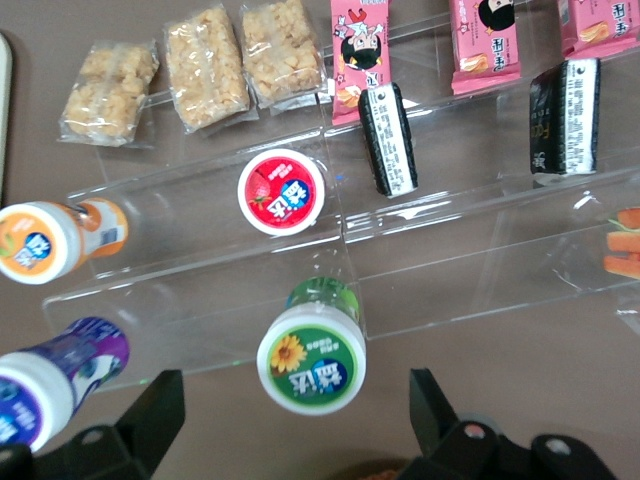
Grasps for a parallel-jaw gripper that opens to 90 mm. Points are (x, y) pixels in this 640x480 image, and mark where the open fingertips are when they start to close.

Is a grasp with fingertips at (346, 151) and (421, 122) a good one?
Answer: Yes

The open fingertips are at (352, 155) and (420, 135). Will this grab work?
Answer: Yes

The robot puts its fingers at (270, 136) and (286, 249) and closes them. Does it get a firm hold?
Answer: Yes

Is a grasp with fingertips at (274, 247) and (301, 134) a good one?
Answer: Yes

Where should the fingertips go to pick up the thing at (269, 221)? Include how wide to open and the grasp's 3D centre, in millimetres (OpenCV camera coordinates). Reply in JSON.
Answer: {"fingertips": [[276, 138], [300, 244]], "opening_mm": 75, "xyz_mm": [-25, -34, 269]}

